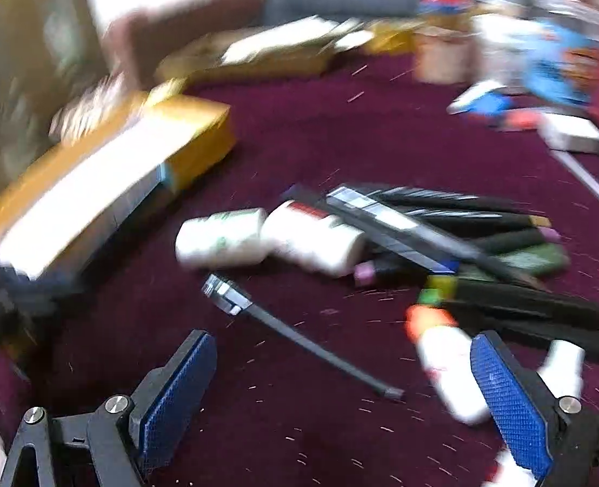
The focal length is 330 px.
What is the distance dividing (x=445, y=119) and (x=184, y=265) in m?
0.31

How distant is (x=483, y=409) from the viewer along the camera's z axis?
0.12 meters

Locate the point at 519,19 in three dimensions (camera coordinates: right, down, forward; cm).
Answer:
(32.8, -35.6, 34.3)

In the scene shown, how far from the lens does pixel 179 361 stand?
0.10 meters

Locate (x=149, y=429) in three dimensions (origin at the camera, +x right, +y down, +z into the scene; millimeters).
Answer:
(-41, 48, 71)

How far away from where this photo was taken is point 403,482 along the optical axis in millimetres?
125

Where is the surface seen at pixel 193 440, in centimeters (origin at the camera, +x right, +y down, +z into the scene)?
(-6.2, 10.8, 15.5)

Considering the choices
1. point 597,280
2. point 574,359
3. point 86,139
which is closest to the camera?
point 574,359

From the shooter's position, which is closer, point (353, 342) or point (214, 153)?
point (353, 342)

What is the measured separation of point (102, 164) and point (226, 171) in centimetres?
20.7

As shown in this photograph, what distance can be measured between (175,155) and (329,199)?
15.0 cm

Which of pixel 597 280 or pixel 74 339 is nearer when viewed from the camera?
pixel 597 280

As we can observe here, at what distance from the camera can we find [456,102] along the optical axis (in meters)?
0.34

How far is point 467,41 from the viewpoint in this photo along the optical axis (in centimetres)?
33.6

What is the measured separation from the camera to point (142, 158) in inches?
14.29

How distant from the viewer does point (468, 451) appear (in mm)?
127

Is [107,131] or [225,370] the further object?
[107,131]

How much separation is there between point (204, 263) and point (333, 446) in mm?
143

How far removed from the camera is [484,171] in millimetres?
263

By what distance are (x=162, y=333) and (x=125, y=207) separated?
118mm

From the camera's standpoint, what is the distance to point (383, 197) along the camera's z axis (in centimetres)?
23.8

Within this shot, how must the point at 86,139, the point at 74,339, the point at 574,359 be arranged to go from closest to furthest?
the point at 574,359 < the point at 74,339 < the point at 86,139

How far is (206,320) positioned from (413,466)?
0.496 ft
